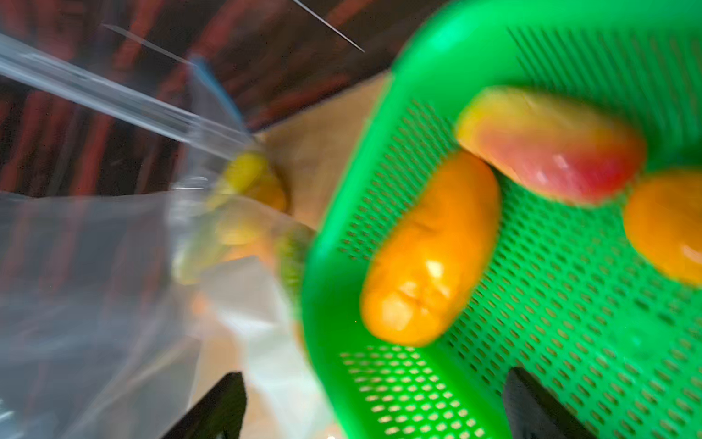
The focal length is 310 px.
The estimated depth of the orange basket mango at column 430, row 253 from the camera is 21.1 cm.
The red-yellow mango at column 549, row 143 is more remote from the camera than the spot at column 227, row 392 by 8.2 cm.
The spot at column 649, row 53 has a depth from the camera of 13.8 cm.
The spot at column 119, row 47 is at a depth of 45.3 cm.
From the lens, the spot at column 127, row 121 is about 61.5 cm away.
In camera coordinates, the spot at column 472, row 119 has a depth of 22.2 cm.
